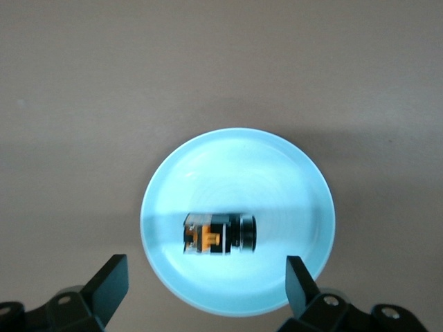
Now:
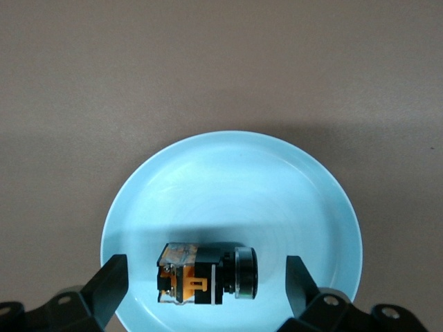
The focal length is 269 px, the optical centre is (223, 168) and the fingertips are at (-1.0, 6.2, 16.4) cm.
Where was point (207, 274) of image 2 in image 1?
[220, 232]
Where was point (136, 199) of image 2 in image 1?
[166, 179]
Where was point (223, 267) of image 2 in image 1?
[231, 227]
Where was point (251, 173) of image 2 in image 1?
[253, 160]
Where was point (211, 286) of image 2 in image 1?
[222, 241]
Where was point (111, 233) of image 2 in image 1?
[147, 206]
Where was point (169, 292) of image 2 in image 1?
[192, 244]
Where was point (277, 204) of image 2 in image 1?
[273, 185]
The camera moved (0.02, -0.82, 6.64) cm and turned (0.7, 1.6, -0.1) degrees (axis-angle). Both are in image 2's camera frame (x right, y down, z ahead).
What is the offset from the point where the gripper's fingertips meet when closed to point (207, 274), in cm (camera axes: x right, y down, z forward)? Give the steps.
Same point in image 1: (220, 232)
Lens distortion: small
Corrected for the turn = (220, 232) rotated by (-0.7, -1.6, 0.1) degrees = (212, 236)
Disparity in y = 236 - 274 = -38 px
Pixels from centre = 236 - 168 = 68 px
Depth = (focal length * move down - pixels from centre * move ahead) / disparity = (269 * (-0.82) - 68 * 6.64) / (-38) = (-220.58 - 451.52) / (-38) = -672.1 / (-38) = 17.7 cm
Right of the camera = (x - centre x) * depth / focal length = (207 - 223) * 17.7 / 269 = -1.1 cm
Down from the camera = (y - centre y) * depth / focal length = (274 - 168) * 17.7 / 269 = 7.0 cm
From the fingertips = (right, down, depth) - fingertips = (-1.1, 7.0, 17.7) - (-1.0, 6.2, 16.4) = (-0.1, 0.8, 1.3) cm
Between the fingers? maybe
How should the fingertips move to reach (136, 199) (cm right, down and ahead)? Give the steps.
Same point in image 1: (166, 179)
Lens distortion: small
Corrected for the turn = (166, 179) rotated by (-0.7, -1.6, 0.1) degrees = (158, 182)
Disparity in x = 158 - 136 = 22 px
Pixels from centre = 158 - 223 = -65 px
Depth = (focal length * move right - pixels from centre * move ahead) / disparity = (269 * 0.02 - (-65) * 6.64) / 22 = (5.38 - (-431.6)) / 22 = 436.98 / 22 = 19.9 cm
Right of the camera = (x - centre x) * depth / focal length = (136 - 223) * 19.9 / 269 = -6.4 cm
Down from the camera = (y - centre y) * depth / focal length = (199 - 168) * 19.9 / 269 = 2.3 cm
From the fingertips = (right, down, depth) - fingertips = (-6.4, 2.3, 19.9) - (-1.0, 6.2, 16.4) = (-5.4, -3.9, 3.5) cm
Between the fingers? no
